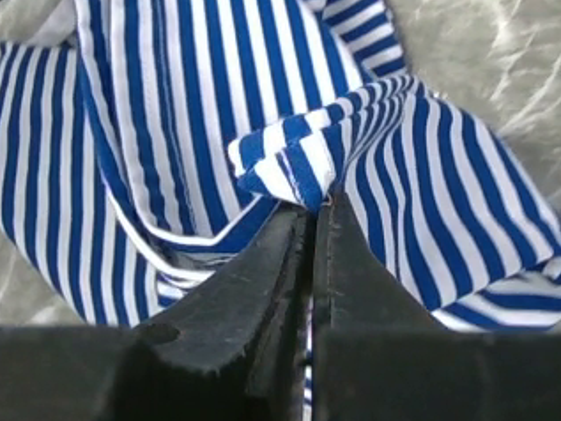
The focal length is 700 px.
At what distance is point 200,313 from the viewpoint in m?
0.086

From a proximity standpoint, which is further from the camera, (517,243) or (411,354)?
(517,243)

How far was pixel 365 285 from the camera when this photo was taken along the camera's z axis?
94mm

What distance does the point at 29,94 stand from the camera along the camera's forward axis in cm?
31.6

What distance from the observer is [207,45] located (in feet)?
0.928

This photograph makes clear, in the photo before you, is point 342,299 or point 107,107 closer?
point 342,299

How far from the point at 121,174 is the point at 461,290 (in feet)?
0.468

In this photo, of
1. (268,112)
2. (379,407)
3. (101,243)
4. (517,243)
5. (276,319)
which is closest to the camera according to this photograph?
(379,407)

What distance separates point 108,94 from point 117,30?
1.05 inches

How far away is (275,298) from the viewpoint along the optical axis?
9.2 cm

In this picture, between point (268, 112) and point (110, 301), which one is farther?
point (110, 301)

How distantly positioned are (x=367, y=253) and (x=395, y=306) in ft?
0.068

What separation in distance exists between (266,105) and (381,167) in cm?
5.2

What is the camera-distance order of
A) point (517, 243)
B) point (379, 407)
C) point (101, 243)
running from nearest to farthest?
point (379, 407) → point (517, 243) → point (101, 243)

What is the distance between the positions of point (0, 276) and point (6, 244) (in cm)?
1.6

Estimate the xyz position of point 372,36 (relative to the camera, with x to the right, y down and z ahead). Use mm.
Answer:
(38, -72, 280)

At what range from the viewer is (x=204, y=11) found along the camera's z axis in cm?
28.3

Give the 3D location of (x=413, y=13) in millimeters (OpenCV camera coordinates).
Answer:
(55, -82, 280)

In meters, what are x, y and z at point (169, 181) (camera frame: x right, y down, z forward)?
(-0.045, -0.012, 0.288)

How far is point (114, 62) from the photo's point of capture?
288 mm

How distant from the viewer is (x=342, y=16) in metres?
0.283

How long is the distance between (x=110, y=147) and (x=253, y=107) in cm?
6.2

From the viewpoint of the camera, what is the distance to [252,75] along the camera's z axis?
10.94 inches
